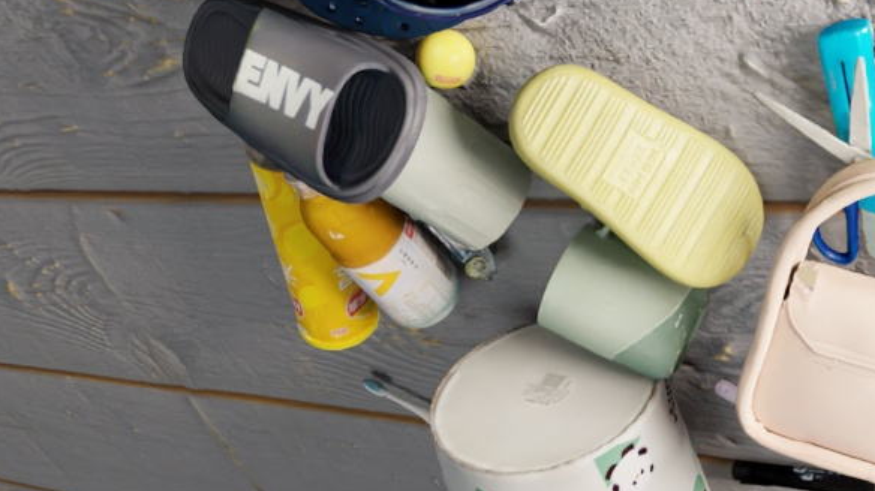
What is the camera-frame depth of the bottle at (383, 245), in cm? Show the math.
Edge pixels: (292, 180), (433, 326)
True span across the line of sight ~ 15.8 cm
Span in the image = sqrt((433 - 292)**2 + (326 - 180)**2) = 203 px
Focal length ~ 1370 px
Distance from the camera = focal length * true span / span in the image = 1370 * 15.8 / 203 = 106.6 cm
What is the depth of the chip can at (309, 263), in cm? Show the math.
Edge pixels: (248, 151), (374, 331)
True span across the line of sight ~ 18.2 cm
Span in the image = sqrt((374 - 248)**2 + (331 - 151)**2) = 220 px
Distance from the camera = focal length * true span / span in the image = 1370 * 18.2 / 220 = 113.3 cm
